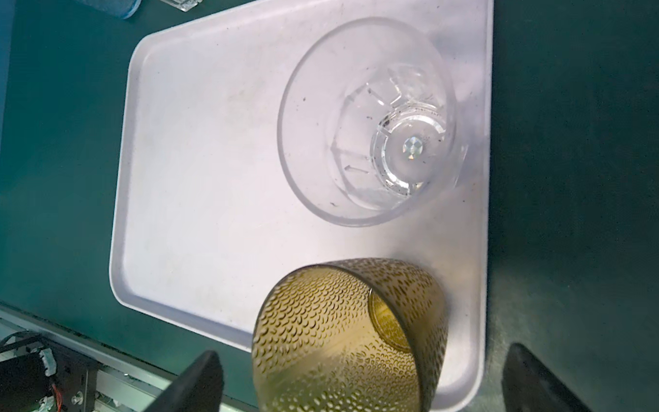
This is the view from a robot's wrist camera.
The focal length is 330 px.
Input: How long would a straight line from point (105, 296) to point (585, 232) be in millimeters? No need to be exact.
Output: 474
Input: Point (424, 7) closer than point (276, 263)? Write 1 for yes and 0 for no.
Output: 1
Input: Distance from camera: which is greater, point (533, 376) or point (105, 296)?
Output: point (105, 296)
Input: I want the one farther from the camera, point (114, 247) or point (544, 238).
Output: point (114, 247)
Input: Range to point (585, 232) in millimeters? No need to be exact.
Output: 163
